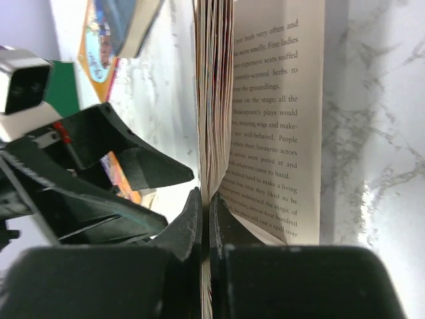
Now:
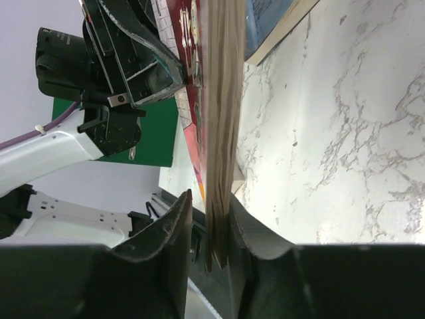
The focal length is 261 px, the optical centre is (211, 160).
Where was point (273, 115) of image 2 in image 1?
[163, 117]
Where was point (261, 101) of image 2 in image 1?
[149, 100]
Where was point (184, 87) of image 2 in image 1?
moved
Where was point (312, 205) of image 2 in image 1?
hidden
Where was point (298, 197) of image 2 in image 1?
hidden
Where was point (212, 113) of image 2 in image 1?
moved
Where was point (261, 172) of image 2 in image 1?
hidden
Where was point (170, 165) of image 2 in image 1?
hidden
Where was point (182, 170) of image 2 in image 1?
hidden
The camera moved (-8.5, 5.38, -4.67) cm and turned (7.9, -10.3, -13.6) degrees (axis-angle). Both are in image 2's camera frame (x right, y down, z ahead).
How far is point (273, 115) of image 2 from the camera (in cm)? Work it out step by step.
In image 1: (163, 117)
Lens distortion: small
Without the rotation = (163, 117) rotated by (-7.9, 10.3, 13.6) degrees = (217, 149)
Disparity in x = 217 − 273 = -56 px
Pixels from centre = 217 − 211 = 6 px
Depth = (focal length × move right − pixels from centre × move ahead) ÷ disparity = (261 × (-8.5) − 6 × (-4.67)) ÷ (-56) = (-2218.5 − (-28.02)) ÷ (-56) = -2190.48 ÷ (-56) = 39.1 cm
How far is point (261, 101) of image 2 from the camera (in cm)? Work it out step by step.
In image 1: (149, 100)
Lens distortion: small
Without the rotation = (149, 100) rotated by (-7.9, 10.3, 13.6) degrees = (208, 131)
Disparity in x = 208 − 261 = -53 px
Pixels from centre = 208 − 211 = -3 px
Depth = (focal length × move right − pixels from centre × move ahead) ÷ disparity = (261 × (-8.5) − (-3) × (-4.67)) ÷ (-53) = (-2218.5 − 14.01) ÷ (-53) = -2232.51 ÷ (-53) = 42.1 cm
